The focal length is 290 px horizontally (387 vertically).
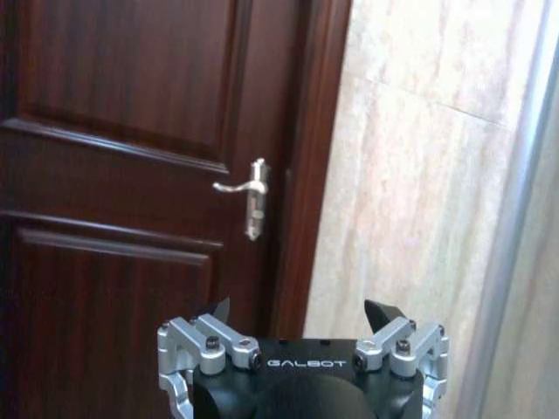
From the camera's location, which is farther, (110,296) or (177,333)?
(110,296)

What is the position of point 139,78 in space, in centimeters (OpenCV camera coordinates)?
(-29.2, -20.5, 57.9)

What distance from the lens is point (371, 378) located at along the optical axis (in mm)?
115

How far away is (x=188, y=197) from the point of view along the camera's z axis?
0.626 meters

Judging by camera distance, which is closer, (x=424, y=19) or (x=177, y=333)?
(x=177, y=333)

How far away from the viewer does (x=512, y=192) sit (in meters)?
0.691

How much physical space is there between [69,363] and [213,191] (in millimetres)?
422

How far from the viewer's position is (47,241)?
577 millimetres

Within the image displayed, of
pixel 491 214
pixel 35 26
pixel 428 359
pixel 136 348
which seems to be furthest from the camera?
pixel 491 214

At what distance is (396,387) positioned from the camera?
11.1cm

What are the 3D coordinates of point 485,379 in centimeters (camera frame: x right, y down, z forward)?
(50.5, 31.2, 70.0)

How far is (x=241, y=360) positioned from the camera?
0.392 feet

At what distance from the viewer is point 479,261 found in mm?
715

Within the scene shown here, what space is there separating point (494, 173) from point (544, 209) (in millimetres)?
125

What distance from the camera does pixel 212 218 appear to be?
0.644 m

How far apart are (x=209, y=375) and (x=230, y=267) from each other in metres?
0.559

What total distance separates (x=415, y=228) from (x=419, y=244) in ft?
0.113

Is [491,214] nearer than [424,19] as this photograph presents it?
No

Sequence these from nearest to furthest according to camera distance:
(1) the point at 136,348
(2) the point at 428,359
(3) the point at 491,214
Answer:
(2) the point at 428,359 → (1) the point at 136,348 → (3) the point at 491,214

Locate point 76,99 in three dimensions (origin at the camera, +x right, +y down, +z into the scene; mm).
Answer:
(-407, -168, 559)

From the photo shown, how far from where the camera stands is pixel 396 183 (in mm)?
634

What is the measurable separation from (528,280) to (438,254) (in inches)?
8.70

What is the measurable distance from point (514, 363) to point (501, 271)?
166 mm
